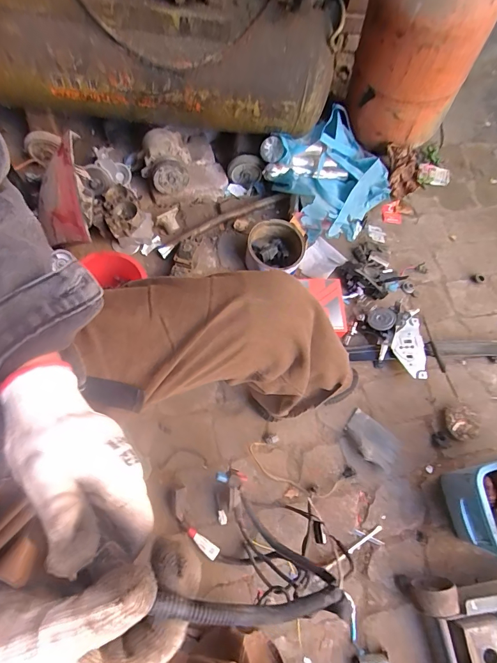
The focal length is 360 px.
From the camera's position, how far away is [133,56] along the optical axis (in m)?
0.77

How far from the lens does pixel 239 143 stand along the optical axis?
106.3 cm

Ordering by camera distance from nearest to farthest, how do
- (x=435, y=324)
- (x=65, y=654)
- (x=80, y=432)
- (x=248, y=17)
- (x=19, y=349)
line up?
(x=65, y=654), (x=80, y=432), (x=19, y=349), (x=248, y=17), (x=435, y=324)

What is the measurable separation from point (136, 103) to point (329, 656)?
1.27 meters

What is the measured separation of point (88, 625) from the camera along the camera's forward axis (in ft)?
0.59

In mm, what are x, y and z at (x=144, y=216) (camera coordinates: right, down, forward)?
(-271, -298, 941)

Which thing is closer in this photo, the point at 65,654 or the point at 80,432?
the point at 65,654

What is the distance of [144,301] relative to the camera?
1.476 ft

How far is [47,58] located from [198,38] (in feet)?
1.05

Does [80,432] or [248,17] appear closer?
[80,432]

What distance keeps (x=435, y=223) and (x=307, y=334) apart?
0.91 m

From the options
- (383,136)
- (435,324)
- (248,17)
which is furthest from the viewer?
(383,136)

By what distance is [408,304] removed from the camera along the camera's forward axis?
3.410 feet

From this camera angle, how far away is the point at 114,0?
27.34 inches

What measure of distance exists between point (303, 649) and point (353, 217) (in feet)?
3.47

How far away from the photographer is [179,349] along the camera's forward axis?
1.432ft

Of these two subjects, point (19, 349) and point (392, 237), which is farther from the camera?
point (392, 237)

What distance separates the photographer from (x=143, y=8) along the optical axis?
71.8cm

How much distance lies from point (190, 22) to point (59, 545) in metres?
0.93

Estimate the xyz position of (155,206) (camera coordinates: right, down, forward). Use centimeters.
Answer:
(-27.1, -36.4, 105.5)

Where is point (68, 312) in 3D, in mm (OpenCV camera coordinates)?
(-153, -17, 307)

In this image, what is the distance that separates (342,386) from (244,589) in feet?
1.53

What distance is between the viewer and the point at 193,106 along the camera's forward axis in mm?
871
